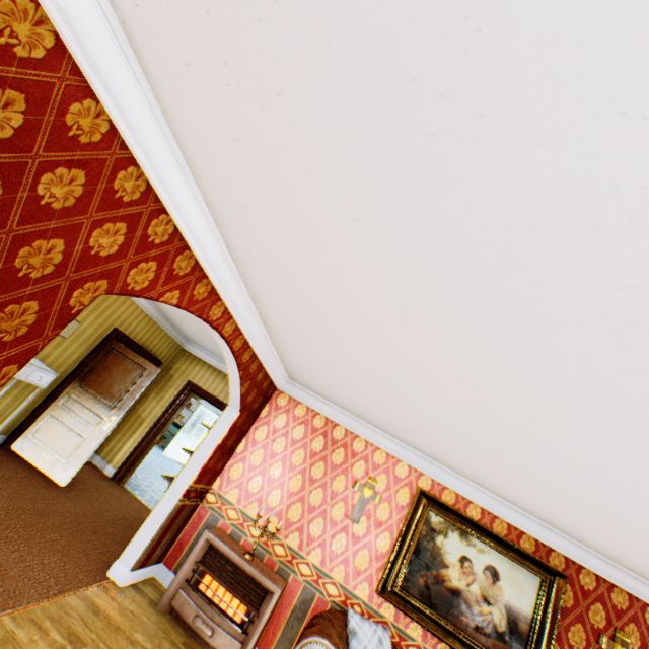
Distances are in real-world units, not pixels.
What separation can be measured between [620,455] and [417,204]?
7.07 ft

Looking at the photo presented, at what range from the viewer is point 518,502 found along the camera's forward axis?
13.7 feet

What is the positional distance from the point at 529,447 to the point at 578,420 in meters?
0.82

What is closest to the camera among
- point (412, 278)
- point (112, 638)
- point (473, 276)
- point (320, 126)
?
point (320, 126)

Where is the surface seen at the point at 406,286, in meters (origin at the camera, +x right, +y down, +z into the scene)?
(0.47, -0.22, 1.86)

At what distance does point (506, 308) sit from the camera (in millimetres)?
1588

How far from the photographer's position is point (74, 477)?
5.73 metres

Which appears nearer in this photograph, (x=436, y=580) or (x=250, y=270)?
(x=250, y=270)

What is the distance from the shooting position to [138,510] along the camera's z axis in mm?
6066

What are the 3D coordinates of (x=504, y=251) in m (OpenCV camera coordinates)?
(0.74, -0.30, 1.34)

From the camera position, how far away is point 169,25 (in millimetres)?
1317

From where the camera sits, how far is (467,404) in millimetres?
2658

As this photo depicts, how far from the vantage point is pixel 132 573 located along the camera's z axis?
3.87 m

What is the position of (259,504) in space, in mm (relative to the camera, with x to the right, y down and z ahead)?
(-953, 2622, 4727)

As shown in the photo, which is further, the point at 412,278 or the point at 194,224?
the point at 194,224

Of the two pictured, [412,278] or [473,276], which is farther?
[412,278]

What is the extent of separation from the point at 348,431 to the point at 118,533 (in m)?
3.75

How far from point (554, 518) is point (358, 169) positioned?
474 centimetres

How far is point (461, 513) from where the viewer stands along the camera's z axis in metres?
4.42

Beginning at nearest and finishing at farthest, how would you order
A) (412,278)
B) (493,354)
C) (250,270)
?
(412,278), (493,354), (250,270)

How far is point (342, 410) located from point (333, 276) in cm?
345

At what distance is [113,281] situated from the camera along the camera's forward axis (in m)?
2.07

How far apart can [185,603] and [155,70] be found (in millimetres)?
5133
